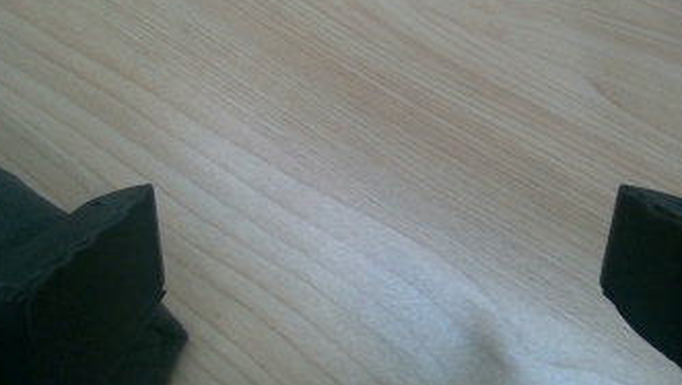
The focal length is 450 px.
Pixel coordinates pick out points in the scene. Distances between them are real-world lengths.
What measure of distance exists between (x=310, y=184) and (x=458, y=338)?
7.2 centimetres

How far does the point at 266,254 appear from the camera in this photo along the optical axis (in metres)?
0.15

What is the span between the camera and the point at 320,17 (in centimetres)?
20.1

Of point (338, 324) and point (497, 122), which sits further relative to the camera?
point (497, 122)

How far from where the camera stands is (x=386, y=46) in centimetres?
19.1

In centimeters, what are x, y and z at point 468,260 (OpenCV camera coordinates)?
(4.2, 2.2, 14.9)

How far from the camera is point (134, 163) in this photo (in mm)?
171

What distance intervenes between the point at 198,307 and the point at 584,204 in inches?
5.31

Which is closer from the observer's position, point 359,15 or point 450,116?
point 450,116

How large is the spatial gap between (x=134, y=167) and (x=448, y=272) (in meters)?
0.12

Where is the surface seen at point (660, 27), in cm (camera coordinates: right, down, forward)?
(13.8, -7.2, 18.9)

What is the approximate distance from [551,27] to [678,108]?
5.9 centimetres

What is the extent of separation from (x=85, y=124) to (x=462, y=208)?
0.15 m

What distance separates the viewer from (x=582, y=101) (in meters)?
0.17

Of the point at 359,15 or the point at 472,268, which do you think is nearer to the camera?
the point at 472,268

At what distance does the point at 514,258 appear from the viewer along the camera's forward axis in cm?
14.8

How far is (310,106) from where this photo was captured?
179 mm

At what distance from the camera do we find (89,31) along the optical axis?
204 millimetres

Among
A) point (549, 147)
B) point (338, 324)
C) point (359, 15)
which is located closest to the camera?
point (338, 324)

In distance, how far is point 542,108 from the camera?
0.17 m

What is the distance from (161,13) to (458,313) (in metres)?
0.18

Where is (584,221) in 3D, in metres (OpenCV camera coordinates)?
(0.083, 0.010, 0.153)

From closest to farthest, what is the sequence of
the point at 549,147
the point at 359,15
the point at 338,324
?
the point at 338,324 < the point at 549,147 < the point at 359,15
